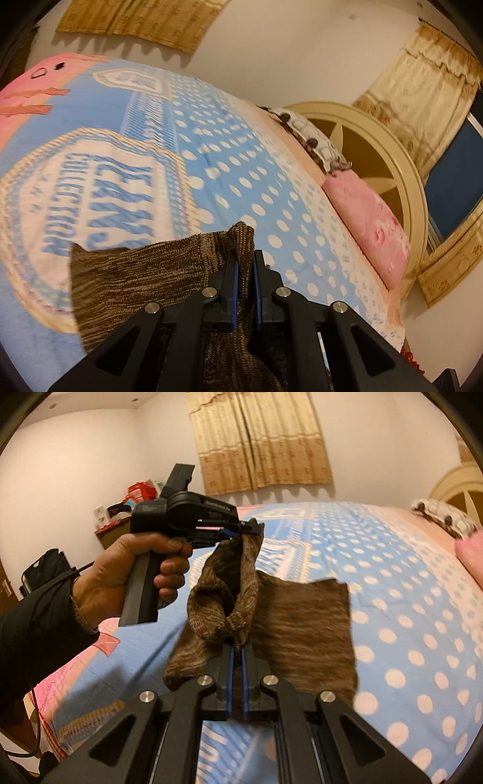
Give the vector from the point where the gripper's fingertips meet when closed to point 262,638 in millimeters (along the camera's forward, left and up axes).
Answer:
(112, -35, -18)

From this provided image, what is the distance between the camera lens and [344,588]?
0.274 meters

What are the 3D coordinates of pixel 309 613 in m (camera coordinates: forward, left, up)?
(0.258, -0.109, -0.024)

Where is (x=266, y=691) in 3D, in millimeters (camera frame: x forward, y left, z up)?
(71, -14, -40)

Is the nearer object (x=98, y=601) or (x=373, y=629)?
(x=98, y=601)

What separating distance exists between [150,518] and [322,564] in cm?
36.4

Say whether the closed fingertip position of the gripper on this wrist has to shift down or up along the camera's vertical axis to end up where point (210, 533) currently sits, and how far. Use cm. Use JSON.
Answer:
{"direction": "up", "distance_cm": 10.8}

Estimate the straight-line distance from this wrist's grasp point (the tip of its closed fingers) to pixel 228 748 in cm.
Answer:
11.6

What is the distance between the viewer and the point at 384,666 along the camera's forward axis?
0.165 meters

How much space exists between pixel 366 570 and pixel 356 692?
0.284m

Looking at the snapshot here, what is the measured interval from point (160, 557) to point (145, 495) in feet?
7.782

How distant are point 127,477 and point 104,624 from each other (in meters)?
2.438

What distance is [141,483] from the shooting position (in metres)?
1.762

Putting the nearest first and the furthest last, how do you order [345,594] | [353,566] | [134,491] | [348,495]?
[345,594]
[353,566]
[348,495]
[134,491]

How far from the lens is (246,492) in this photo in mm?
1955

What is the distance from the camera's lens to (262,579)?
13.91 inches

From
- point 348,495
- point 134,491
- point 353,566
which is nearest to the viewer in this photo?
point 353,566

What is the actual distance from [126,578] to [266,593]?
22.1cm

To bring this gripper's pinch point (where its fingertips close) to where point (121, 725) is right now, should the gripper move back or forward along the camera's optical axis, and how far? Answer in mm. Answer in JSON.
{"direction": "back", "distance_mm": 84}

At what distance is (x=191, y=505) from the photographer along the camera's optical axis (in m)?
0.150

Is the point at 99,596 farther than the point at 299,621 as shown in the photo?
No

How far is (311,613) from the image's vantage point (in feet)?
0.845

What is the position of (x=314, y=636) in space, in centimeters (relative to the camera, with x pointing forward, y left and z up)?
(22.4, -10.4, -5.2)

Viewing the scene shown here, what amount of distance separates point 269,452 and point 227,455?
0.488m

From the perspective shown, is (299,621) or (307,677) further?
(299,621)

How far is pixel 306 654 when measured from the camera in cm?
20.7

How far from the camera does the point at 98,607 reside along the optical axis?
15.2 cm
